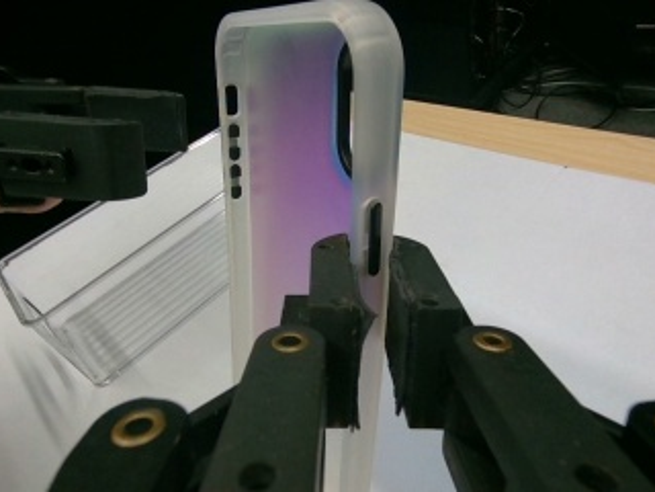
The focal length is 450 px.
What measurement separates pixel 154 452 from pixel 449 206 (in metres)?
0.341

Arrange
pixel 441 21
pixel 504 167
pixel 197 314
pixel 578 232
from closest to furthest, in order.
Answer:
pixel 578 232
pixel 197 314
pixel 504 167
pixel 441 21

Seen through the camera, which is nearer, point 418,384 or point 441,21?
point 418,384

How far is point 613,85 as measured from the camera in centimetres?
158.3

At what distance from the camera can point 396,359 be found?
84 millimetres

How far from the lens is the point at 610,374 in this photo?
0.232m

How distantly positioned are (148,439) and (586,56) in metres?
1.983

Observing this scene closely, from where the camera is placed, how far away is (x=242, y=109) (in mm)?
118

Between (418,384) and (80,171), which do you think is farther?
(80,171)

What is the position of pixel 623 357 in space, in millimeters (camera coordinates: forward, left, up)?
(237, -159, -60)

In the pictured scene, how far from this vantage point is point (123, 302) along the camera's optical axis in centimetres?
36.8

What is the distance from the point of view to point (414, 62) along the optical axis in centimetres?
158.4

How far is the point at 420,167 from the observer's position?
16.41 inches

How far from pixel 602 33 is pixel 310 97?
1.822 m

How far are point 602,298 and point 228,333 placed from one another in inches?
9.59

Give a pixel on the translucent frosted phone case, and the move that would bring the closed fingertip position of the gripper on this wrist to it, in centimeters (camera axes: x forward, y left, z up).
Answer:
[299, 154], offset (0.7, 1.7, 3.1)

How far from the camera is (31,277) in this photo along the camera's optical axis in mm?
342

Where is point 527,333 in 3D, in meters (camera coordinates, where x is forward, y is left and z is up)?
(0.261, -0.118, -0.051)
